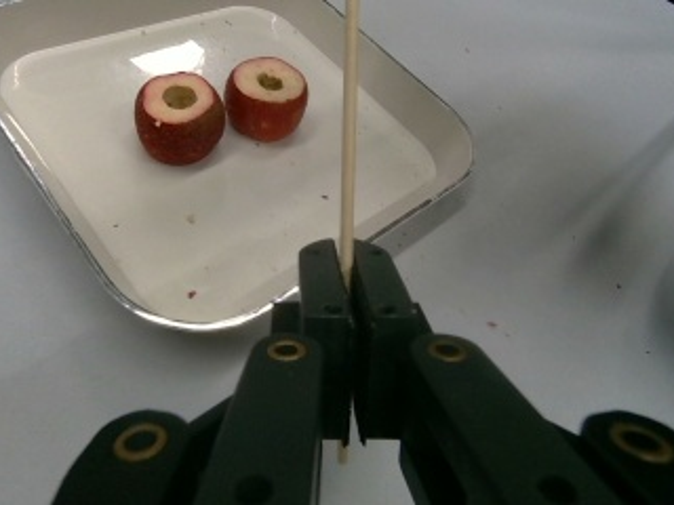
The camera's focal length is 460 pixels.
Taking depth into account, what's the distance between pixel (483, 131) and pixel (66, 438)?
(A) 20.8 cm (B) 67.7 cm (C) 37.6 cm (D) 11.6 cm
(A) 20.8 cm
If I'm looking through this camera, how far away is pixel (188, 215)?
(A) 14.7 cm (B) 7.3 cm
(A) 14.7 cm
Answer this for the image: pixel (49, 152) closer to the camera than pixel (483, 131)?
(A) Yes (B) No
(A) Yes
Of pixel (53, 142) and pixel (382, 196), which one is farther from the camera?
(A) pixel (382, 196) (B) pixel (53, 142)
(A) pixel (382, 196)
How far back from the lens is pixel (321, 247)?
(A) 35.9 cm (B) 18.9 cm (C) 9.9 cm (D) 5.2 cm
(C) 9.9 cm
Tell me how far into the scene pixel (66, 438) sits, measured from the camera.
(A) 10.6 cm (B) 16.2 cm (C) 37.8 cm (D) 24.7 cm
(A) 10.6 cm
